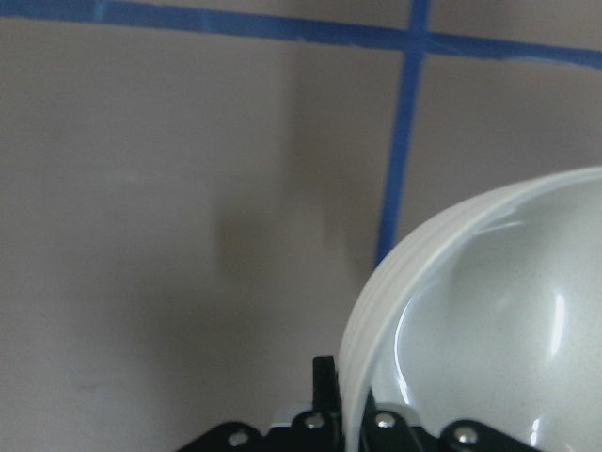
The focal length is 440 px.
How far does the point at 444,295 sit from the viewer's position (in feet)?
0.59

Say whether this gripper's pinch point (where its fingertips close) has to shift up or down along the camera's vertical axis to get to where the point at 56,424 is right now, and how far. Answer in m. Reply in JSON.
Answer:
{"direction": "down", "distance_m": 0.046}

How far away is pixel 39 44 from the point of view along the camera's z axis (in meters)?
0.19

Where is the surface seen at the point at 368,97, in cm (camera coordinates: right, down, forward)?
(3.3, -6.6, 22.1)

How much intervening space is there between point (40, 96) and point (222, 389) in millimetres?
172

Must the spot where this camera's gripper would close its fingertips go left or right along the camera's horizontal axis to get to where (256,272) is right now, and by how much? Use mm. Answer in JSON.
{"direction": "left", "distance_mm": 37}

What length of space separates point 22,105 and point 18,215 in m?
0.05

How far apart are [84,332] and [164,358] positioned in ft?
0.14

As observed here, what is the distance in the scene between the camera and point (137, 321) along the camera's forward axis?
0.23 metres

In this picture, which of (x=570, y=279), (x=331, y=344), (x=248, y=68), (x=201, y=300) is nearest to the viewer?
(x=570, y=279)

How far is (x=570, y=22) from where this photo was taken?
23.4cm

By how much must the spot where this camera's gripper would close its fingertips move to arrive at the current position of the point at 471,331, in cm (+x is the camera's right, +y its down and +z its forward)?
(5.8, -1.4, 2.3)

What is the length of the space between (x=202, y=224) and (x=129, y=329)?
0.07 metres

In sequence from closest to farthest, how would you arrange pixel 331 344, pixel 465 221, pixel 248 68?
pixel 465 221 → pixel 248 68 → pixel 331 344

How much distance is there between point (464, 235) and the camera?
0.13m

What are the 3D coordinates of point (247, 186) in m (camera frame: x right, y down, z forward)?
(-0.028, -0.021, 0.220)

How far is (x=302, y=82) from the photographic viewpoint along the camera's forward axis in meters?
0.21

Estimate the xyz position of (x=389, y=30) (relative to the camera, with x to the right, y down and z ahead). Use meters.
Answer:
(0.043, -0.098, 0.216)

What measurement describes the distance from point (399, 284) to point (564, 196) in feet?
0.26

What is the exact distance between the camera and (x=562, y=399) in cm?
18.7

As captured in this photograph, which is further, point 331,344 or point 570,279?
point 331,344

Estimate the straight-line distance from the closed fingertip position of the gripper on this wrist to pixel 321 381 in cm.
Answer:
2.4

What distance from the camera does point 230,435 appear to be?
10.5cm

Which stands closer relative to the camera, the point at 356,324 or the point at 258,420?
the point at 356,324

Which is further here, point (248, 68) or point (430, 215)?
point (430, 215)

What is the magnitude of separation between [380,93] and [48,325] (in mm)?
203

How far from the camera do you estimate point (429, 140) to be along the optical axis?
0.23 m
